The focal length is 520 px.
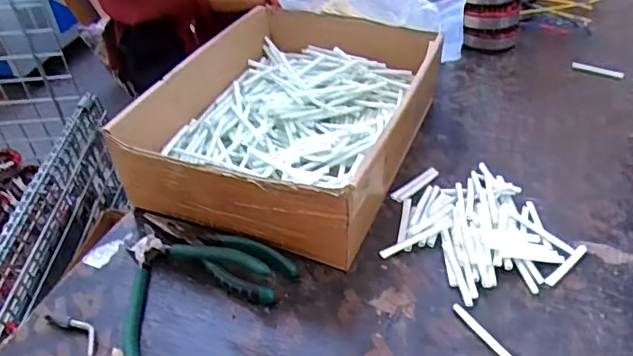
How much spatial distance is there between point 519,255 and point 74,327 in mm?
369

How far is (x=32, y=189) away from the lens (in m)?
0.87

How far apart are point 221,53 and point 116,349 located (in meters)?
0.36

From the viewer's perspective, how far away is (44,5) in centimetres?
120.1

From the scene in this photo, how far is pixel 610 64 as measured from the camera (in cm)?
71.4

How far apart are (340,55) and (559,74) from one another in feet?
0.97

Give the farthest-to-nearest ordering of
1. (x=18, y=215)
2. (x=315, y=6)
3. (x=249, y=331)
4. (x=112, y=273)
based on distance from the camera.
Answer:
(x=18, y=215) > (x=315, y=6) > (x=112, y=273) > (x=249, y=331)

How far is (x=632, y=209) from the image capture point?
0.50 metres

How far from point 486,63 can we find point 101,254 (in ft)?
1.81

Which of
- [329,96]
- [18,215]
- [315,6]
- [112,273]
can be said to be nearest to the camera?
[112,273]

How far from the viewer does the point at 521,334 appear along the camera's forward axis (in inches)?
15.62

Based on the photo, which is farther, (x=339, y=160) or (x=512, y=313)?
(x=339, y=160)

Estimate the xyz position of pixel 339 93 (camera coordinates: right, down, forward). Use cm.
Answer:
(2.7, -10.0, 62.5)

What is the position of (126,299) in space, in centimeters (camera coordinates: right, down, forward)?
(-15.8, 10.1, 43.3)

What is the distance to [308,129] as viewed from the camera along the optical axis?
1.924 feet

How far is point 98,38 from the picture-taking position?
3.481ft

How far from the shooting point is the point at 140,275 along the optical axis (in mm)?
447

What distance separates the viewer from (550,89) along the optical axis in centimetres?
67.6

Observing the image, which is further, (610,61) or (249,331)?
(610,61)

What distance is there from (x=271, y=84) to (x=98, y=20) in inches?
24.33

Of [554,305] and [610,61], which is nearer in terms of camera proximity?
[554,305]

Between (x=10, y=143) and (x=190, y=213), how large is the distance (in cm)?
86.7

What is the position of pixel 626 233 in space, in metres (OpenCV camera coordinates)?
(0.280, 0.050, 0.476)
